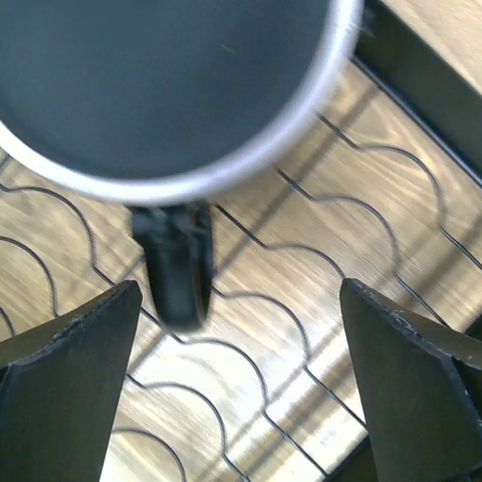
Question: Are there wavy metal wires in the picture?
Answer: Yes, several thin wavy wires run across the scene.

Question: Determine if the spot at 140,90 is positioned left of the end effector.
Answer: Yes.

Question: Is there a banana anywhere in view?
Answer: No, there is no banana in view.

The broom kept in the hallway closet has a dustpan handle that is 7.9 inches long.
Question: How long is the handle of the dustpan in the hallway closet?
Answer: The dustpan handle is 7.9 inches long.

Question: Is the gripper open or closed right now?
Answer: The gripper is open, with a wide gap between its two fingers.

